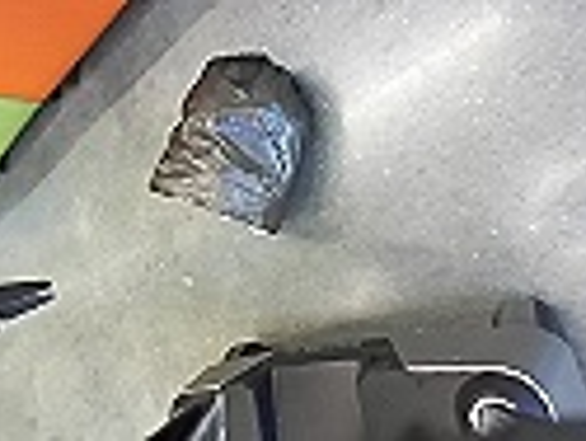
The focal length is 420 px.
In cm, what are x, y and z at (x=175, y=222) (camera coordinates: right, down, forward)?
(-32.0, 0.6, 116.2)

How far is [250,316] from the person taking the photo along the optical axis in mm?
1032

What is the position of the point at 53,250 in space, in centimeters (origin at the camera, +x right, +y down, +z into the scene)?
(-86.3, 11.0, 154.1)

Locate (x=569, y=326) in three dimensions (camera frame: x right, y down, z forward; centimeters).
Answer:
(43.6, 16.7, 66.0)

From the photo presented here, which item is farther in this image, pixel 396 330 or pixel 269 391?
pixel 396 330

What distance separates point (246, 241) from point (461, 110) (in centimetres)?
55.6

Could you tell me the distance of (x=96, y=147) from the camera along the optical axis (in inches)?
53.14

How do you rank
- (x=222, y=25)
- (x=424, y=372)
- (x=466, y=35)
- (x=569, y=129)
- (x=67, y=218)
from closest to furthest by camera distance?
(x=424, y=372) < (x=569, y=129) < (x=466, y=35) < (x=222, y=25) < (x=67, y=218)

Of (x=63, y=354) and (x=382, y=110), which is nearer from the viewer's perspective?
(x=382, y=110)

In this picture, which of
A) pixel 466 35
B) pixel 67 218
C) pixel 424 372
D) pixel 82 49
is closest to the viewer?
pixel 424 372

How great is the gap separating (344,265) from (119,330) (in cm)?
84.4

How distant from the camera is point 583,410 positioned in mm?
509

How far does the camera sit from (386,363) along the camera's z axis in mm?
574

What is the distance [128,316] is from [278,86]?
2.930ft

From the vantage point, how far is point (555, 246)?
665 mm

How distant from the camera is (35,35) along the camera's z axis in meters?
1.051

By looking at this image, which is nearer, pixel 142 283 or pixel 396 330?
pixel 396 330

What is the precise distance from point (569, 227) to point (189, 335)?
925 millimetres

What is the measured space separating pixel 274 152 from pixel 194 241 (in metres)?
0.444

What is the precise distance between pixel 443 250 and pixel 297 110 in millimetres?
377

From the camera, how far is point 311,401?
67.1cm

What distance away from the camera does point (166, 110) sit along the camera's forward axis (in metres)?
1.155

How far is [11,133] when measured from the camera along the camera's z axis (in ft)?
4.575
